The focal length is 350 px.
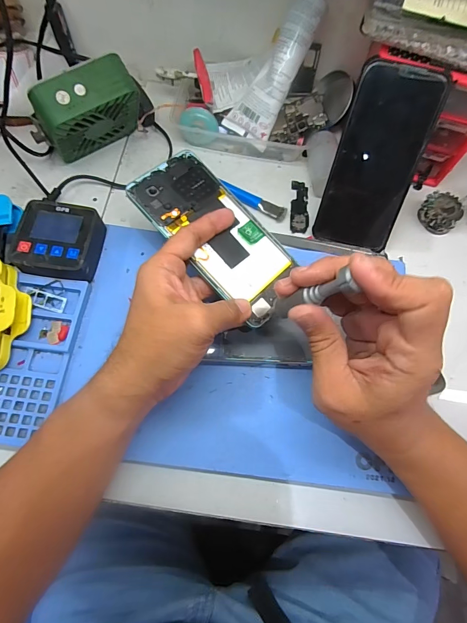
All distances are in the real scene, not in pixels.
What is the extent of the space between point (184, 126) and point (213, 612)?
548 millimetres

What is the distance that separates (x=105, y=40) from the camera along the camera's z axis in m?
0.43

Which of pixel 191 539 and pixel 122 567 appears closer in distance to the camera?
pixel 122 567

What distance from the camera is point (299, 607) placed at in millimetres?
414

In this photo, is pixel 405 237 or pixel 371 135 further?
pixel 405 237

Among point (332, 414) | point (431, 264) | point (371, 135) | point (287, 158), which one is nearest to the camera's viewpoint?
point (332, 414)

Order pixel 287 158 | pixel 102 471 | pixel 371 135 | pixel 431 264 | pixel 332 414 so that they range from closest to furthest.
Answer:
1. pixel 332 414
2. pixel 102 471
3. pixel 371 135
4. pixel 431 264
5. pixel 287 158

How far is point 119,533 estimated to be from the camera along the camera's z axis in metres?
0.44

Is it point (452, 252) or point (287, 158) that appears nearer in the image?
point (452, 252)

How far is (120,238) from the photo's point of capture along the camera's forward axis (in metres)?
0.37

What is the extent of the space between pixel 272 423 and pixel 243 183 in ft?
0.87

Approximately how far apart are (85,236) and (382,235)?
0.967 feet

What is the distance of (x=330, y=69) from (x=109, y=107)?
26.0cm

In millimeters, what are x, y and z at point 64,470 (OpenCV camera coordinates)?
(-114, 108, 239)

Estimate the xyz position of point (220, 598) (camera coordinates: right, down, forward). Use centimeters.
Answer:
(-1.4, 32.7, 40.3)

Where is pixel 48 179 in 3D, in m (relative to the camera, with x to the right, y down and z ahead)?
(-0.207, -0.147, 0.395)

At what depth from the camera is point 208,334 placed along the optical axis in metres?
0.23

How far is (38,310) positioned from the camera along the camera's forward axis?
1.074ft

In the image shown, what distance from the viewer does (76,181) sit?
39.4cm

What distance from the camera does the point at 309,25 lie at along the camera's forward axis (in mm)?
347

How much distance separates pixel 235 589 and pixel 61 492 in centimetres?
32.8

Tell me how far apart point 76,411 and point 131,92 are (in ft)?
0.99

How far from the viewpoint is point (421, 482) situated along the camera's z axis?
0.24 metres
